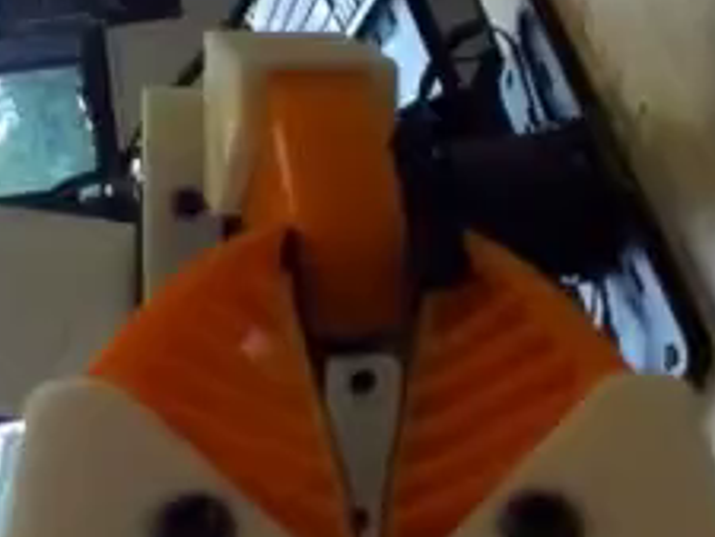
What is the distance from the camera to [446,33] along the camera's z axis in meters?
0.69

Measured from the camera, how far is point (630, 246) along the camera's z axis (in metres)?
0.45

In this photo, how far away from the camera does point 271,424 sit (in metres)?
0.16

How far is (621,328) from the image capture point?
46.8 centimetres

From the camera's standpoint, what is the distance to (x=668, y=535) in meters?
0.13

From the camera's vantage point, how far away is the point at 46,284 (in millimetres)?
336

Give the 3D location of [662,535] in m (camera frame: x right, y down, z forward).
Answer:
(0.035, 0.030, 0.134)

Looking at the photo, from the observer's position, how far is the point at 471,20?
0.67 meters

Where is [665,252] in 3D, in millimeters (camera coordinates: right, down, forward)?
(116, -6, 439)

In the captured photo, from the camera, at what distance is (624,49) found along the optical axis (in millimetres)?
451

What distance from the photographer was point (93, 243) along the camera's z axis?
1.114ft
